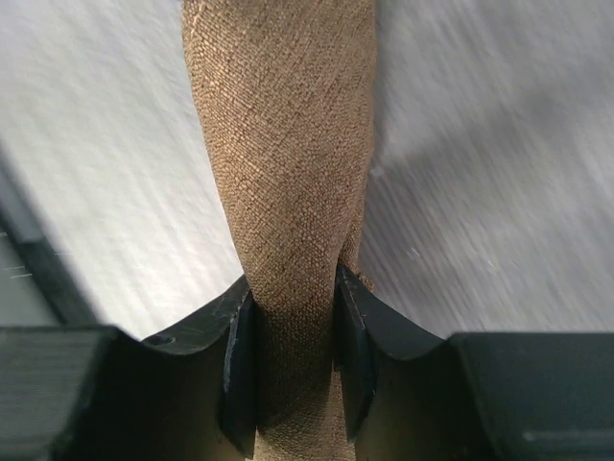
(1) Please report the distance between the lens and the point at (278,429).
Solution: ~11.7 cm
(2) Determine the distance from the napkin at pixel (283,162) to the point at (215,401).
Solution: ~6.2 cm
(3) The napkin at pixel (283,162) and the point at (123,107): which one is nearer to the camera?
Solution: the napkin at pixel (283,162)
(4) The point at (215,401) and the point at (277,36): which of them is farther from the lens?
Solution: the point at (277,36)
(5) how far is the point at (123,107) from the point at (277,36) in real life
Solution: ~11.2 cm
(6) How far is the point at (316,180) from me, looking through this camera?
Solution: ~10.6 cm
